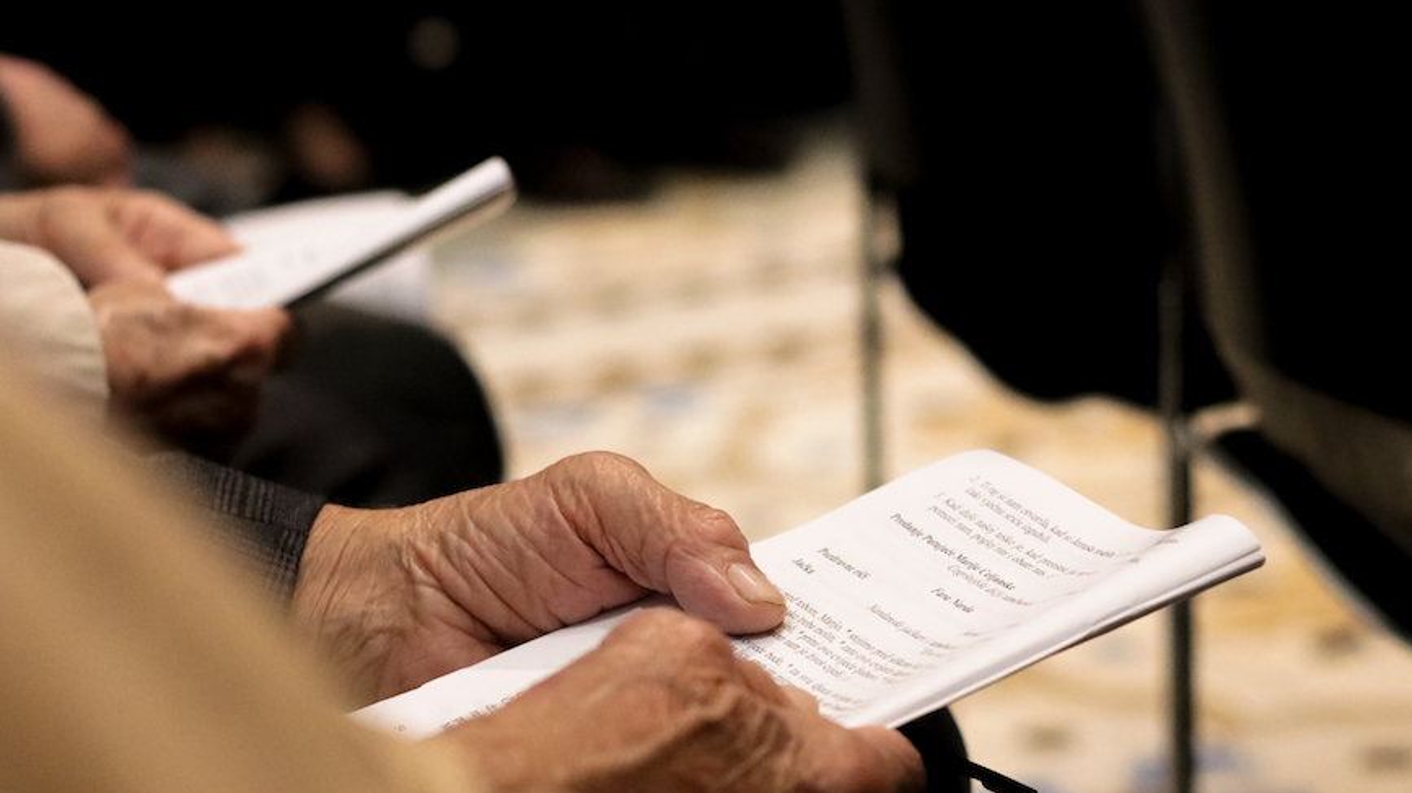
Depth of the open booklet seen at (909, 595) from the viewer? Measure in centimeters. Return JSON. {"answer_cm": 64.8}
